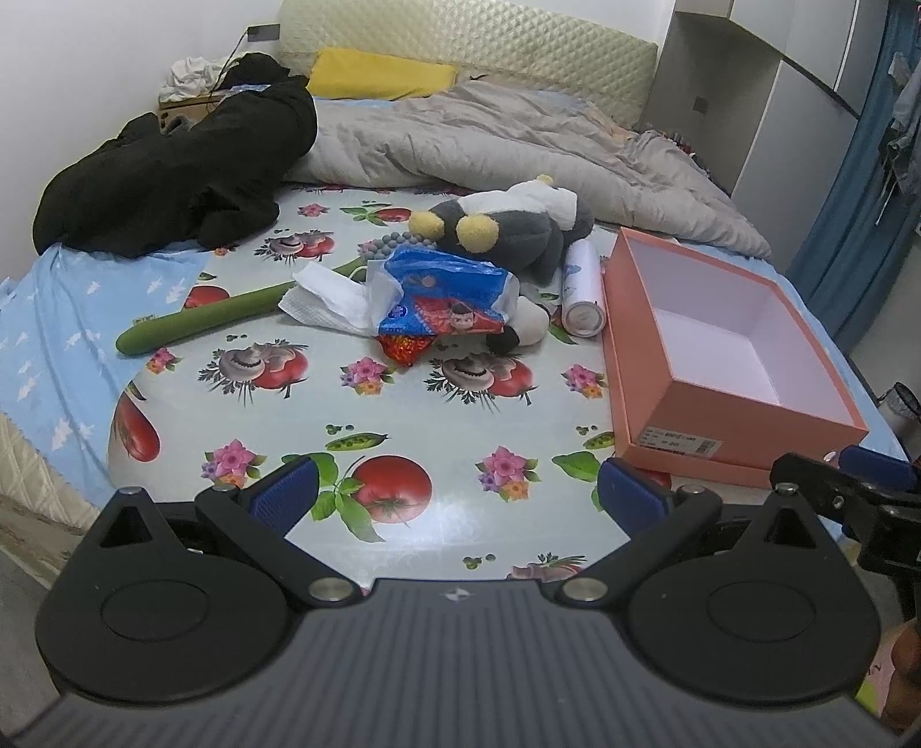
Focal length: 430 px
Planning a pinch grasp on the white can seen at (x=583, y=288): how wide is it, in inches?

2.3

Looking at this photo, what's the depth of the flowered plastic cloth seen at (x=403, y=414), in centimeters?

42.0

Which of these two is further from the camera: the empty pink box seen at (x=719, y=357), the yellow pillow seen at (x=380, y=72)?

yellow pillow

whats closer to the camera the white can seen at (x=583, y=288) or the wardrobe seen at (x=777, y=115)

white can

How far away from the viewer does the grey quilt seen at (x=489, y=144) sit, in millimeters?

813

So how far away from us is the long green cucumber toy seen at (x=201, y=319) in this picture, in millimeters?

442

